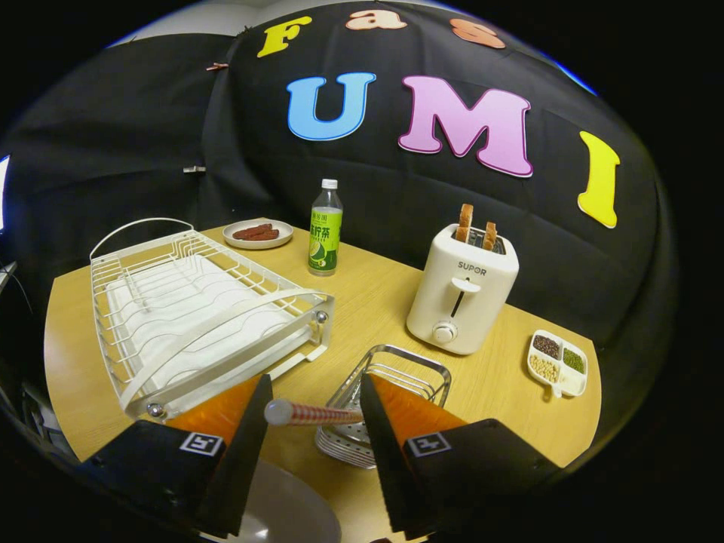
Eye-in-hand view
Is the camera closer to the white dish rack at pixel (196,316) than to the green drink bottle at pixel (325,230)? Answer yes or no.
yes
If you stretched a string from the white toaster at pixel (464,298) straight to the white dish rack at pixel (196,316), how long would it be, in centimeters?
36.7 cm
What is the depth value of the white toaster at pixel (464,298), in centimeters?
28.1 cm
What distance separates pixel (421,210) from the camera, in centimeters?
61.4 cm
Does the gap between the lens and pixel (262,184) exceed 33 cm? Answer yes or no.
yes
